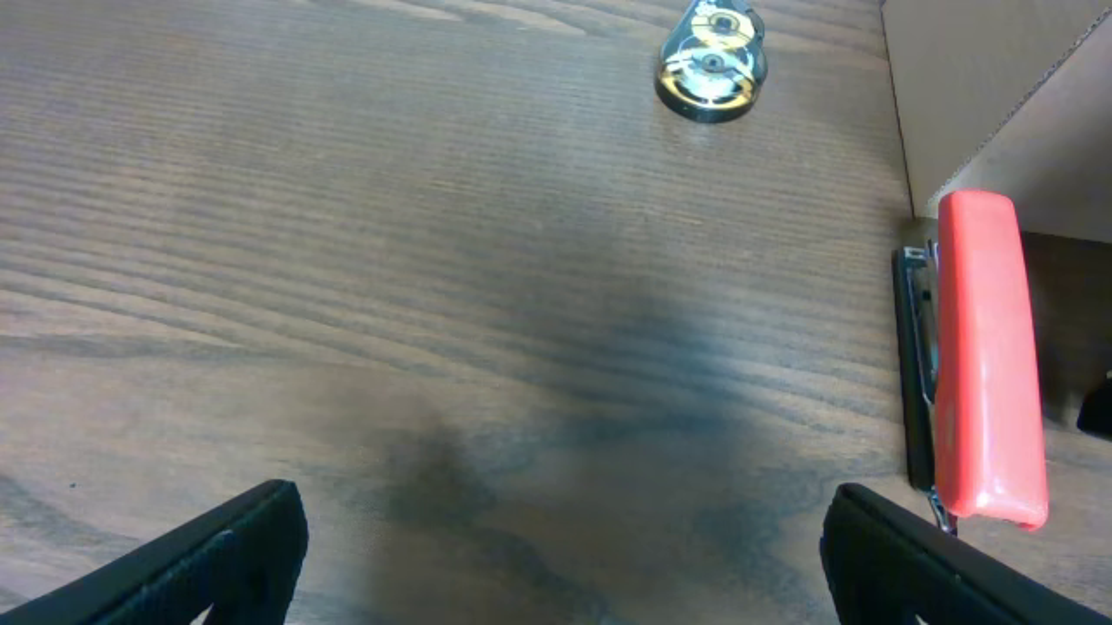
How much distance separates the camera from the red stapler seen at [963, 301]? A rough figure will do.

It's 164 mm away.

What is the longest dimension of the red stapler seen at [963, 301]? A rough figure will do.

Around 98 mm, longest side.

